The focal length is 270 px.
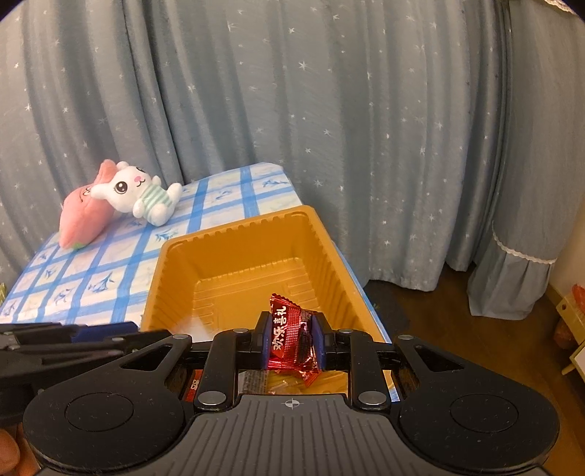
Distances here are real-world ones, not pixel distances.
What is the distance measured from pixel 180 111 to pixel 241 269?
0.533 m

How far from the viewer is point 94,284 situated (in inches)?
16.06

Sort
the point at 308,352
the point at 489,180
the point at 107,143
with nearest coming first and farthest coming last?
1. the point at 308,352
2. the point at 107,143
3. the point at 489,180

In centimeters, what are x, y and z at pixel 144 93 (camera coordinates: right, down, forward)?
(-39.4, -42.8, 56.2)

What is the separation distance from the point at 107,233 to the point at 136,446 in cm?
68.3

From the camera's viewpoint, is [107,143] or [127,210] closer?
[127,210]

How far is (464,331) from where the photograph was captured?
3.333 ft

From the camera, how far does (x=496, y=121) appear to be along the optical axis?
758mm

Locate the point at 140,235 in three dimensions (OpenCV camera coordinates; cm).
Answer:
(-32.3, -4.0, 52.2)

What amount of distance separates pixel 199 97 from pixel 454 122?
2.659 ft

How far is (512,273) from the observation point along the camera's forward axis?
856mm

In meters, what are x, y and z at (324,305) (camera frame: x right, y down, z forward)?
(0.036, 0.057, 0.298)

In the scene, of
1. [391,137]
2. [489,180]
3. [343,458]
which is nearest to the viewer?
[343,458]

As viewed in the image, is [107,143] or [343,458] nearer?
[343,458]

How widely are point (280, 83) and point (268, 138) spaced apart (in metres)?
0.172

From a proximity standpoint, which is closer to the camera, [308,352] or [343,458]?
[343,458]

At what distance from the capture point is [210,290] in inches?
14.23

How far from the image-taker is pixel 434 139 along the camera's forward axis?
0.803m

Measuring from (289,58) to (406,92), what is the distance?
15.99 inches

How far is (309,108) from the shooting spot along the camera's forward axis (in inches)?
27.89

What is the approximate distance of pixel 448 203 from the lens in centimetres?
92.0

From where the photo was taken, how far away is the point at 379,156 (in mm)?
910

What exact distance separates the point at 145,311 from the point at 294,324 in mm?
201
